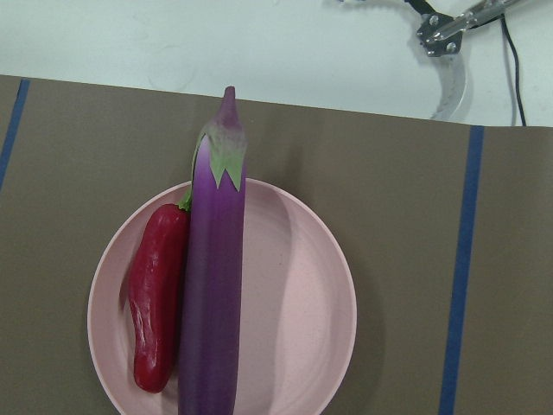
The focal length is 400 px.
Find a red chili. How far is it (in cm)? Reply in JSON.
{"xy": [156, 274], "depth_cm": 29.3}
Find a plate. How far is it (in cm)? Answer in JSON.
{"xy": [298, 323], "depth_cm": 30.5}
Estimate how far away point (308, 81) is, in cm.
44.7
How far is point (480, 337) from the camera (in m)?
0.288
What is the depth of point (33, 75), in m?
0.490
